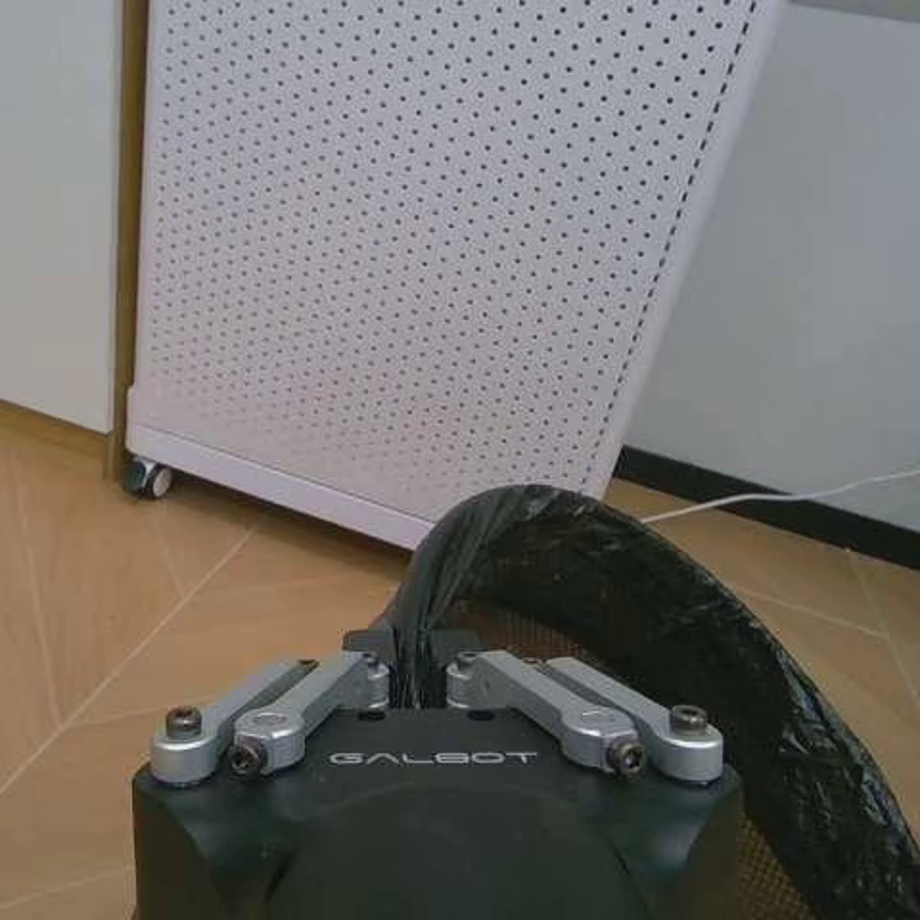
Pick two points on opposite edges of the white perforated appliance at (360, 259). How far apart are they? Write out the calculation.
Actual span: about 54.2 cm
Edge pixels: (142, 247), (679, 278)
Apparent span = sqrt((679 - 142)^2 + (278 - 247)^2) = 538 px
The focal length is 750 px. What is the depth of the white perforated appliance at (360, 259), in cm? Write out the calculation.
Distance from the camera = focal length * actual span / apparent span = 750 * 54.2 / 538 = 75.6 cm
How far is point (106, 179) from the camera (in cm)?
77.7
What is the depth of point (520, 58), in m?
0.618
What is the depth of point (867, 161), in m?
0.970
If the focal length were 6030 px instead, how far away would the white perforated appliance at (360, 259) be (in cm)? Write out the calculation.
Distance from the camera = focal length * actual span / apparent span = 6030 * 54.2 / 538 = 607.5 cm
